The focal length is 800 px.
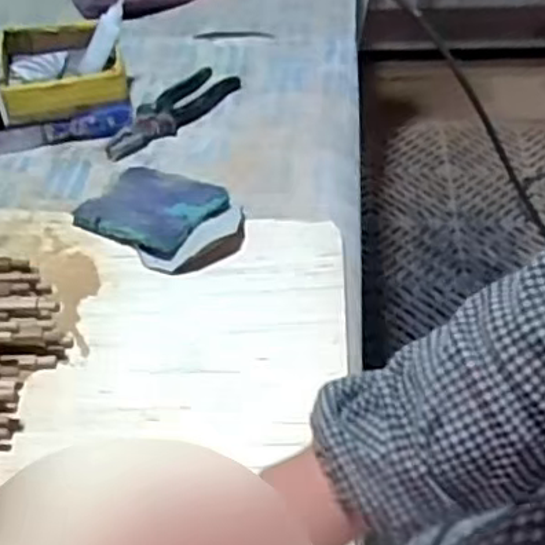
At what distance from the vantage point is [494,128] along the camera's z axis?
1.90 meters

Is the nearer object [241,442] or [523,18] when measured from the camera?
[241,442]

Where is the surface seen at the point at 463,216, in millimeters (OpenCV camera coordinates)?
(416, -122, 1759)

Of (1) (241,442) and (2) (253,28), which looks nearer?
(1) (241,442)

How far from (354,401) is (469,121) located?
1657 millimetres

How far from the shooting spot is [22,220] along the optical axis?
30.36 inches

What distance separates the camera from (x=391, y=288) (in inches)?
65.34

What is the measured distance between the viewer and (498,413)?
36.4 centimetres

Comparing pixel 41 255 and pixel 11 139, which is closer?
pixel 41 255

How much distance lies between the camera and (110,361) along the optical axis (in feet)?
2.12

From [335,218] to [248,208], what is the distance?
0.272 feet

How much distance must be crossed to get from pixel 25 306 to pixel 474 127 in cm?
150.5

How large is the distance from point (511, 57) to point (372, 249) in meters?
0.80

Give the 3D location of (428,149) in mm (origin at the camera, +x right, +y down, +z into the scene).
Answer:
(369, -291, 1892)

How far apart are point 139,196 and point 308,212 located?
0.16 metres

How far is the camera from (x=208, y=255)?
70.9 centimetres

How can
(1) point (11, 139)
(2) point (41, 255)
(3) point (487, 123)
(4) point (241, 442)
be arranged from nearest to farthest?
(4) point (241, 442) → (2) point (41, 255) → (1) point (11, 139) → (3) point (487, 123)

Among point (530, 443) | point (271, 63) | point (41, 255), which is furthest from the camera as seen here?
point (271, 63)

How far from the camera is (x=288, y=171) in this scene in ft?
2.68

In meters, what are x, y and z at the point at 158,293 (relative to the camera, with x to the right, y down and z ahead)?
(-0.099, 0.018, 0.696)

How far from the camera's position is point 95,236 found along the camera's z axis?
0.75m

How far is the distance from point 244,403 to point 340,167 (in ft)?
1.01

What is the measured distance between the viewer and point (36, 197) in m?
0.80
